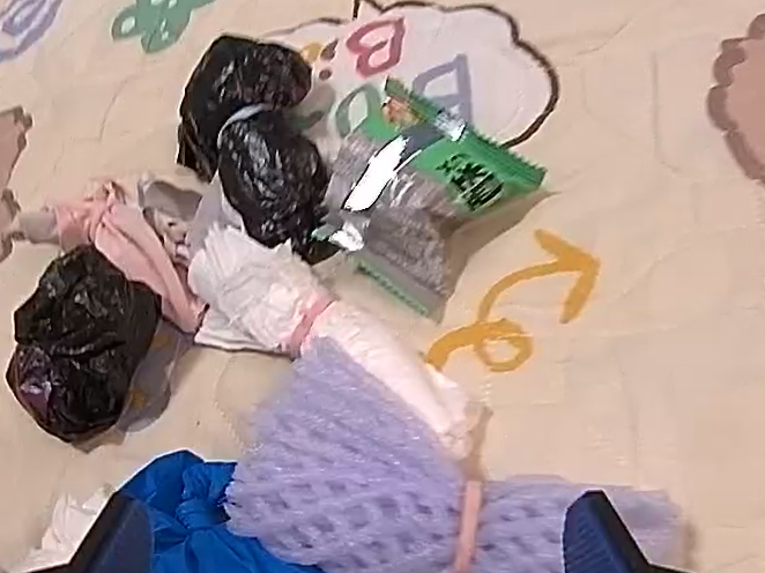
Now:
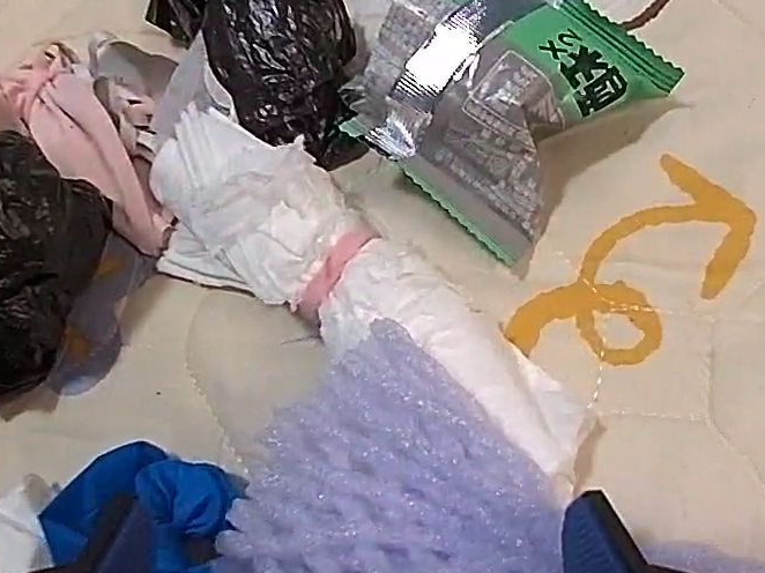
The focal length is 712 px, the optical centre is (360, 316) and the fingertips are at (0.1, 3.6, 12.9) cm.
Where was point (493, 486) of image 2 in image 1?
[395, 439]
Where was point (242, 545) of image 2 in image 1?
[240, 489]
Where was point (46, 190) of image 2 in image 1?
[116, 284]
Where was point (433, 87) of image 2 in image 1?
[368, 201]
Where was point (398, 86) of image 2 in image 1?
[346, 203]
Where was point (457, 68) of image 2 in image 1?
[382, 187]
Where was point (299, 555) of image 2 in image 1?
[276, 492]
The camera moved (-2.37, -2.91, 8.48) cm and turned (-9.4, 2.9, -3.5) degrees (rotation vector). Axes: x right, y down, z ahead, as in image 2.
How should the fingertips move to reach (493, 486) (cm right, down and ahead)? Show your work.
Same point in image 1: (395, 439)
Lens distortion: small
Without the rotation = (395, 439) rotated by (9.4, -2.9, 3.5) degrees = (355, 322)
Disparity in y = 322 − 486 = -164 px
Pixels from centre = 322 − 316 = 6 px
Depth = (focal length × move down − pixels from centre × move ahead) ÷ disparity = (712 × (-2.91) − 6 × 8.48) ÷ (-164) = (-2071.92 − 50.88) ÷ (-164) = -2122.8 ÷ (-164) = 12.9 cm
Right of the camera ≈ 2.5 cm
Down from the camera ≈ 3.2 cm
Offset = (right, down, depth) − fingertips = (2.5, 3.2, 12.9) − (0.1, 3.6, 12.9) = (2.4, -0.4, 0.0) cm
Would closing now pinch that exact spot? maybe
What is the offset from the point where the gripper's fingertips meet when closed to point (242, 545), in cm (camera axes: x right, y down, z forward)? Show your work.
Same point in image 1: (240, 489)
Lens distortion: small
Without the rotation = (240, 489) rotated by (9.4, -2.9, 3.5) degrees = (199, 362)
Disparity in y = 362 − 545 = -183 px
Pixels from centre = 362 − 316 = 46 px
Depth = (focal length × move down − pixels from centre × move ahead) ÷ disparity = (712 × (-2.91) − 46 × 8.48) ÷ (-183) = (-2071.92 − 390.08) ÷ (-183) = -2462 ÷ (-183) = 13.5 cm
Right of the camera ≈ -2.3 cm
Down from the camera ≈ 4.5 cm
Offset = (right, down, depth) − fingertips = (-2.3, 4.5, 13.5) − (0.1, 3.6, 12.9) = (-2.4, 0.9, 0.6) cm
Would closing now pinch that exact spot? maybe
